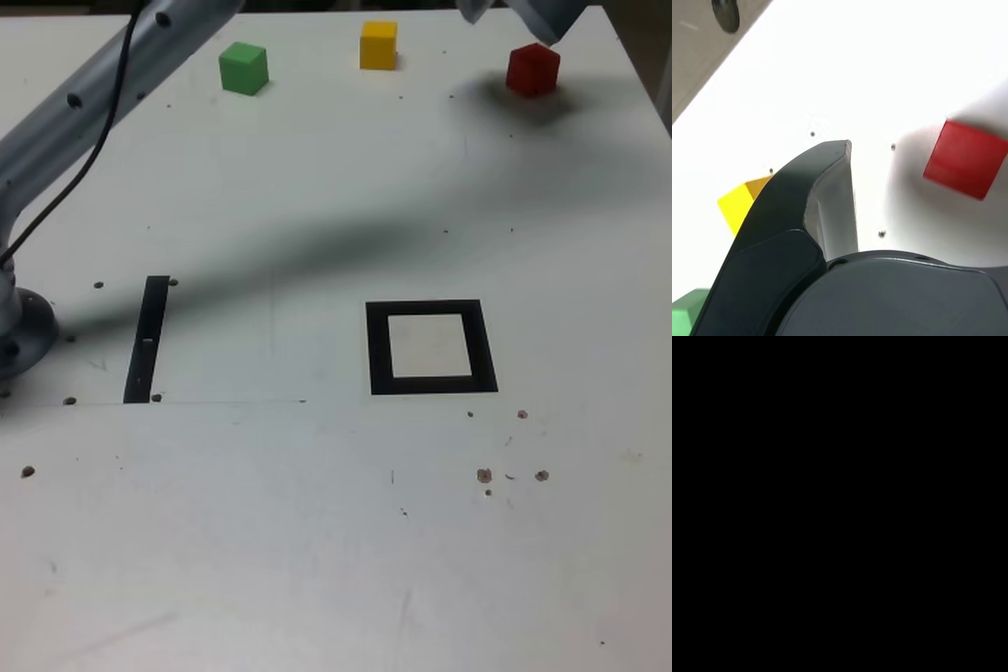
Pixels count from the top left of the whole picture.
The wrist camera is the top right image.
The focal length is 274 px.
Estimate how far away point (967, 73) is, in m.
0.196
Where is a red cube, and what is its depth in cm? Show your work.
Location: (966, 159)
Endpoints: (934, 145), (997, 172)
Apparent span = sqrt((997 - 934)**2 + (172 - 145)**2) = 69 px
Physical span ~ 4.2 cm
Depth = focal length * physical span / apparent span = 274 * 4.2 / 69 = 16.7 cm
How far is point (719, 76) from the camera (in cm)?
27.4
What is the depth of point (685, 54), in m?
1.133
